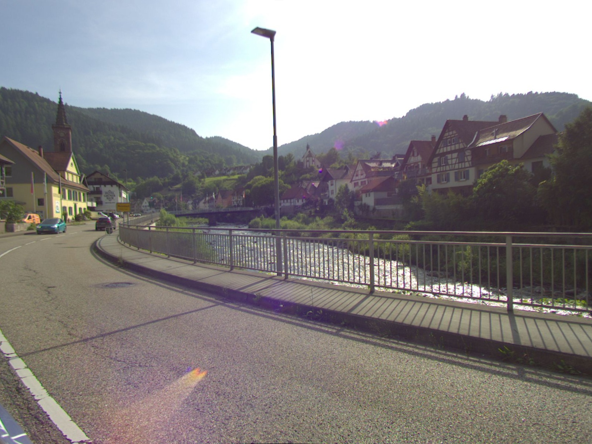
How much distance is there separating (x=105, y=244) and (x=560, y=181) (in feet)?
124

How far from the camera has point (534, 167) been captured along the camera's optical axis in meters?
44.1

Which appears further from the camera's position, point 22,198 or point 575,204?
point 22,198

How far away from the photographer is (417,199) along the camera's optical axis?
54037mm

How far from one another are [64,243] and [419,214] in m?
44.4

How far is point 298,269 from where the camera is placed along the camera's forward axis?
881cm

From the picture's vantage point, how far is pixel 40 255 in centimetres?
1739

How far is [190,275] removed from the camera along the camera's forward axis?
10.4 meters

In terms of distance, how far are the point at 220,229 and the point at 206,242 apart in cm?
97

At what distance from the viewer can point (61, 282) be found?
987 centimetres

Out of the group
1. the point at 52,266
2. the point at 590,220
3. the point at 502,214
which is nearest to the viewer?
the point at 52,266

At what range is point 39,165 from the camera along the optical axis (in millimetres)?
59850

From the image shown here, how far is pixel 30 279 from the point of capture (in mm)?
10216

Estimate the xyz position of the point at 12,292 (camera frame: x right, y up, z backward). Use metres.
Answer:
(-6.50, -1.57, -8.21)

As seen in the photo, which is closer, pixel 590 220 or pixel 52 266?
pixel 52 266

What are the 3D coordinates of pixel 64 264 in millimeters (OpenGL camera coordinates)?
(-9108, -1629, -14146)

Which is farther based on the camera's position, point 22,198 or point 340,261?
point 22,198

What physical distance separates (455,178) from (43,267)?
2118 inches

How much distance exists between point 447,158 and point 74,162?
70.1 meters

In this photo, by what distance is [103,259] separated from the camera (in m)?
16.5

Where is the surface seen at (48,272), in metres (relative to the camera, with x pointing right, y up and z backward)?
(-8.09, -1.61, -11.75)

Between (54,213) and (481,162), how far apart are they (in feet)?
218

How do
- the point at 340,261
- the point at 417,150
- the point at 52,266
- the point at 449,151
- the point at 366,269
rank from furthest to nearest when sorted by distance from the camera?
the point at 417,150 > the point at 449,151 > the point at 52,266 > the point at 340,261 > the point at 366,269
